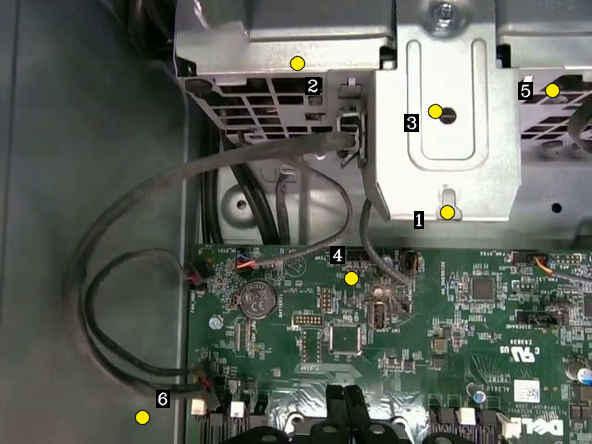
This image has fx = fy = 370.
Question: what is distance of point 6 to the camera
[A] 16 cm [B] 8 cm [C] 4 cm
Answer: A

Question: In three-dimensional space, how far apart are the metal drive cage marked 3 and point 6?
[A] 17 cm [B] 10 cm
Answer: A

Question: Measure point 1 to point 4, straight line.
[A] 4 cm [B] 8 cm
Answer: B

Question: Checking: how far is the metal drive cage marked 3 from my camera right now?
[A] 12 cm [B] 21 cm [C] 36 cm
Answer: A

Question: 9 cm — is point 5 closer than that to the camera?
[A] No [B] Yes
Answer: A

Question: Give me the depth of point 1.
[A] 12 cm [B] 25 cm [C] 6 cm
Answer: A

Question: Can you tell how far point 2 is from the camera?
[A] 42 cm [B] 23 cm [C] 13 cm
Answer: C

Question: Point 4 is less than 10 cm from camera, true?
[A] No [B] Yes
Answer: A

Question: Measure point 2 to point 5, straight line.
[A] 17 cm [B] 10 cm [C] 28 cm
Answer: B

